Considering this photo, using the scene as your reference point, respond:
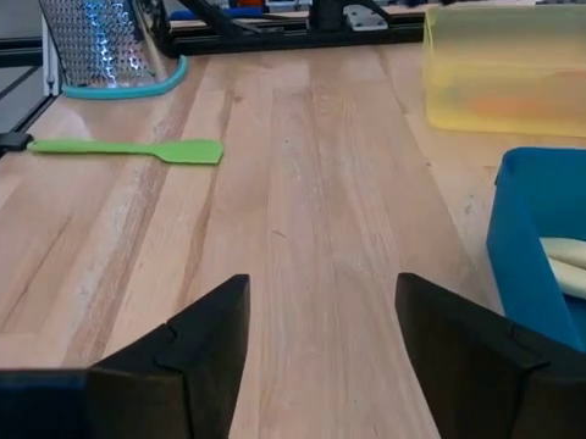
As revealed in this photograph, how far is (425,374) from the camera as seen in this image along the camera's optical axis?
0.09 m

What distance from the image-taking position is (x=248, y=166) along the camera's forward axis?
1.200 feet

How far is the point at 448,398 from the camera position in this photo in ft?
0.26

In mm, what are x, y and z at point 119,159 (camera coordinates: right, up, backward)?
(-172, 60, -387)

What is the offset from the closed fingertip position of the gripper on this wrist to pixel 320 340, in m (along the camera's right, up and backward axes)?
(0.008, -0.052, -0.123)

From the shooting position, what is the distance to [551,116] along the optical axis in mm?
392

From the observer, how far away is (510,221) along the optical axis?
8.89 inches

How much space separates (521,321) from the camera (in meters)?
0.21

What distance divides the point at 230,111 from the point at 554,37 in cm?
40.5

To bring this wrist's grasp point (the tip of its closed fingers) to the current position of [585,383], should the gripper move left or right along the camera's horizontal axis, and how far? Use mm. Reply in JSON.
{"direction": "right", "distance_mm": 27}

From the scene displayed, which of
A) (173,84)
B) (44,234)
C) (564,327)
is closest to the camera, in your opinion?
(564,327)

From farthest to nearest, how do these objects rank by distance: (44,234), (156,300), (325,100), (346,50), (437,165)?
(346,50), (325,100), (437,165), (44,234), (156,300)

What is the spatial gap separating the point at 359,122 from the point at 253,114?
0.386ft

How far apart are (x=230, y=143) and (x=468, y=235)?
0.24 metres

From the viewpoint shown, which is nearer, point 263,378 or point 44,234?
point 263,378

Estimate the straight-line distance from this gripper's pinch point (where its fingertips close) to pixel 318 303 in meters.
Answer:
0.15

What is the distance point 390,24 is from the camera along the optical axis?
572mm

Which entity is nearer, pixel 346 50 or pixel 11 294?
pixel 11 294

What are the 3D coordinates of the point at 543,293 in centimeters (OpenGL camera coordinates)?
(11.4, -3.4, -18.1)

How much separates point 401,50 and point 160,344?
0.58 m

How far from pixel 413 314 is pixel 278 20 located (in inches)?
23.88

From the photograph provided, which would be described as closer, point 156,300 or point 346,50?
point 156,300

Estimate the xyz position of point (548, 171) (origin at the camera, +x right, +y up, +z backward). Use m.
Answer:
(0.162, 0.030, -0.252)

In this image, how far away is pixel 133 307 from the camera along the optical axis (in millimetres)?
254

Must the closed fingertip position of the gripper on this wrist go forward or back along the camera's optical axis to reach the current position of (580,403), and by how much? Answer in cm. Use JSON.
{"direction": "back", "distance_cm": 6.0}

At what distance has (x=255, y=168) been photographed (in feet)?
1.19

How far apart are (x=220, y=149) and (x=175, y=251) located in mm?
133
